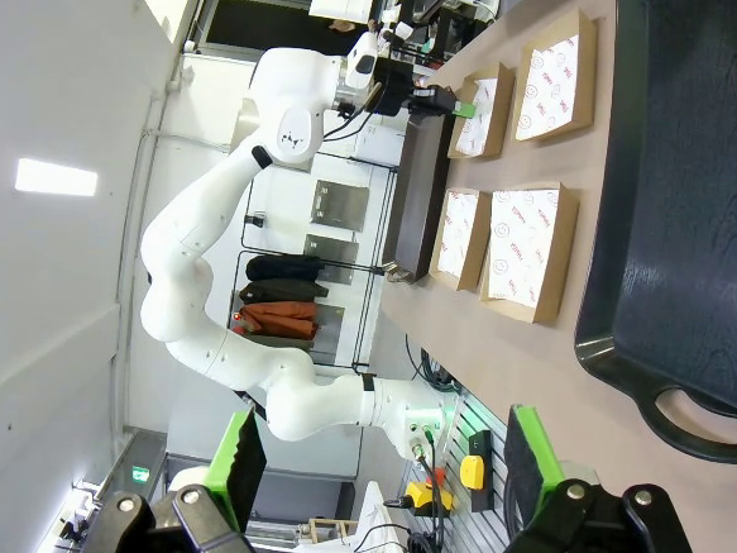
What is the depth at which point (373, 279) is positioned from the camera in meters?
4.45

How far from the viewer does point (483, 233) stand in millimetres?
621

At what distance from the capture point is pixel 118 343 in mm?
4015

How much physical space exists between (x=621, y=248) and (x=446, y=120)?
0.54 metres

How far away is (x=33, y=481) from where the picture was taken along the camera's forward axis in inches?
92.46

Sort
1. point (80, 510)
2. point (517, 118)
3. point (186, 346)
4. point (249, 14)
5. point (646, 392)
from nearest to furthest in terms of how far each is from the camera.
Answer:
point (646, 392)
point (517, 118)
point (186, 346)
point (80, 510)
point (249, 14)

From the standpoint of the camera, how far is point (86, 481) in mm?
3320

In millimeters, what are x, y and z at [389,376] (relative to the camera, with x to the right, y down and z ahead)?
(181, 843, 3808)

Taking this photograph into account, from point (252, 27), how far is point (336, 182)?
201.1 cm

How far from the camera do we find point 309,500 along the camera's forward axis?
421.5 centimetres

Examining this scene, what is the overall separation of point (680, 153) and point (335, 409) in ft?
2.66

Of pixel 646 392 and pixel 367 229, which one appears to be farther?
pixel 367 229

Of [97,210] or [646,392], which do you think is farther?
[97,210]

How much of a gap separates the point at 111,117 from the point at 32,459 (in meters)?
2.61

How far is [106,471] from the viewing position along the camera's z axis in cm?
386.5

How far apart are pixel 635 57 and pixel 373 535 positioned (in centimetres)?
111.1

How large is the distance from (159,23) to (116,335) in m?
3.07

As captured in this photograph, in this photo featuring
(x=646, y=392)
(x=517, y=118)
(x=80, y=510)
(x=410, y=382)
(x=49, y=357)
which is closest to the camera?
(x=646, y=392)

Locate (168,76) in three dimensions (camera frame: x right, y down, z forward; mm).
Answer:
(-2012, -2025, 4025)

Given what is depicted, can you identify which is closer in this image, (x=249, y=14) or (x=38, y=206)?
(x=38, y=206)

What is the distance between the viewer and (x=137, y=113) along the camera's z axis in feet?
11.53

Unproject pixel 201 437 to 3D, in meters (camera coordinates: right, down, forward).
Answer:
(-1.750, 1.667, 4.374)

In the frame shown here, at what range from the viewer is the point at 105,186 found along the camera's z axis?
3237mm
